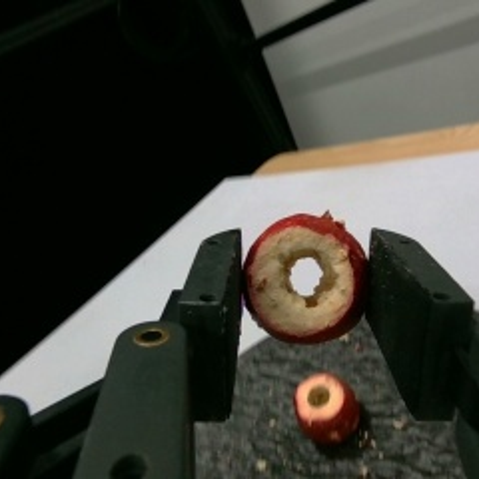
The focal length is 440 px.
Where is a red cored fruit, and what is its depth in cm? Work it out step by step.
Location: (326, 398)
Edge pixels: (310, 376), (342, 440)
Apparent size = √((342 − 310)² + (440 − 376)²) = 72 px
Physical size ≈ 3.1 cm
Depth = focal length × physical size ÷ apparent size = 440 × 3.1 ÷ 72 = 18.9 cm
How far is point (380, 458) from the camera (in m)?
0.18
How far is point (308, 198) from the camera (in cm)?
45.4
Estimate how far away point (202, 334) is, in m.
0.07
